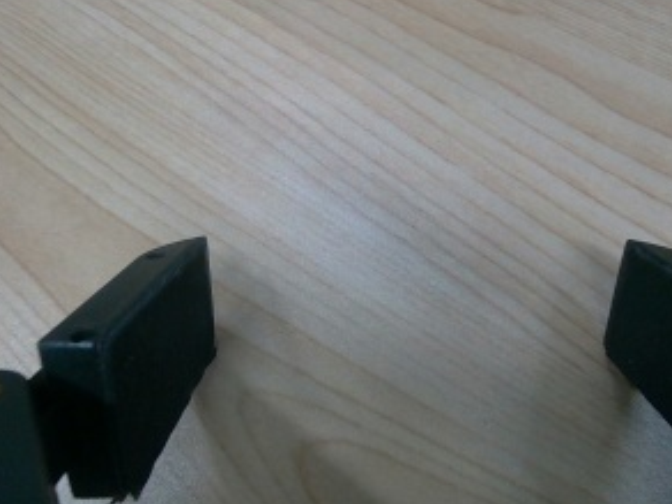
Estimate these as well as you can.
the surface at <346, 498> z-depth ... 9 cm.
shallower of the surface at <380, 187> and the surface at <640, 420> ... The surface at <640, 420>.
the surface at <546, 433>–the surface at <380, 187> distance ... 6 cm.
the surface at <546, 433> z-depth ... 9 cm.
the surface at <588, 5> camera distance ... 14 cm.
